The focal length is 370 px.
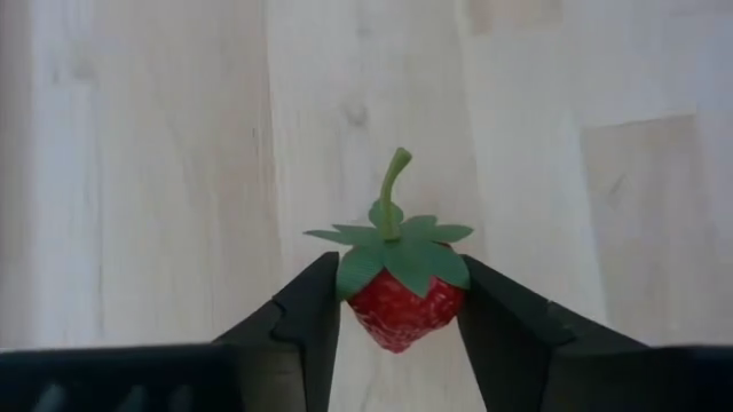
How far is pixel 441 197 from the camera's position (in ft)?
0.544

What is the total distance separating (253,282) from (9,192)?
0.146 meters

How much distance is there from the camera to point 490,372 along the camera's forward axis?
0.081 m

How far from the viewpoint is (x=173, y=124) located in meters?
0.186

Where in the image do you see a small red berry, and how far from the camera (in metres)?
[401,308], 0.092 metres

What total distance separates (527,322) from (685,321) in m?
0.133

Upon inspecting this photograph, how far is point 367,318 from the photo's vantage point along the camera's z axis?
9.6 cm

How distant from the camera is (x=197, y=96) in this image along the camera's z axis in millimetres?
185

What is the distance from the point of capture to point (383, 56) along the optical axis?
0.174 metres

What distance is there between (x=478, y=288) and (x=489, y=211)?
0.084m

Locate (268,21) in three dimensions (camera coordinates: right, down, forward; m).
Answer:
(-0.050, -0.094, 0.183)

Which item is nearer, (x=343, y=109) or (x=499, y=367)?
(x=499, y=367)

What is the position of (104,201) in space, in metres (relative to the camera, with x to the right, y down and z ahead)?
(-0.136, -0.004, 0.188)

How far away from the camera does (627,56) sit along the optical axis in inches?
6.27

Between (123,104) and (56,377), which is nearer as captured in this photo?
(56,377)

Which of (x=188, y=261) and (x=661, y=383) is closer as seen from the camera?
(x=661, y=383)

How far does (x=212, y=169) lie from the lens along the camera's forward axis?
18.2cm

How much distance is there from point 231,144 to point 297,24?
2.64 inches
